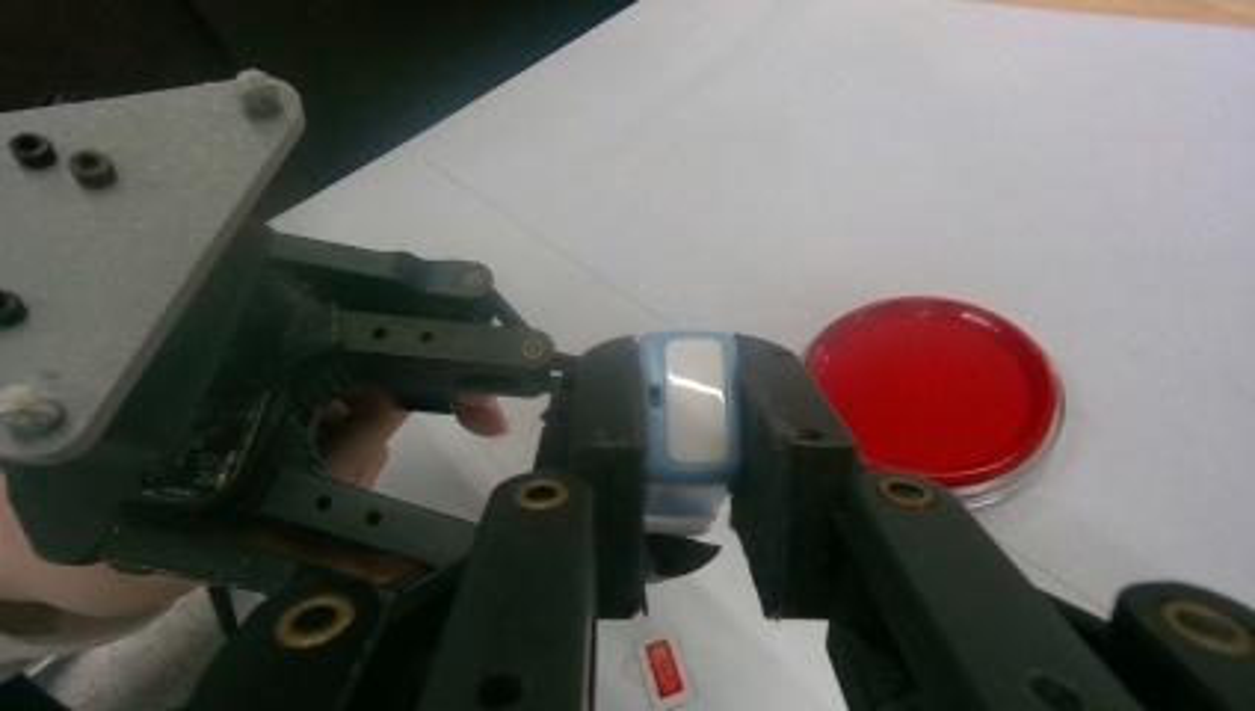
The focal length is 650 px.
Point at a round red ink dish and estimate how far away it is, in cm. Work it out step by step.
Pixel: (933, 377)
Endpoints: (889, 299), (1005, 492)
Size in pixels = sqrt((1005 - 889)**2 + (492 - 299)**2) = 225 px
Physical size ~ 7.6 cm
Distance = focal length * physical size / size in pixels = 650 * 7.6 / 225 = 22.0 cm
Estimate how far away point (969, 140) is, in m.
0.30
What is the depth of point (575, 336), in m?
0.29
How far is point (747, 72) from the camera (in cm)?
40.3
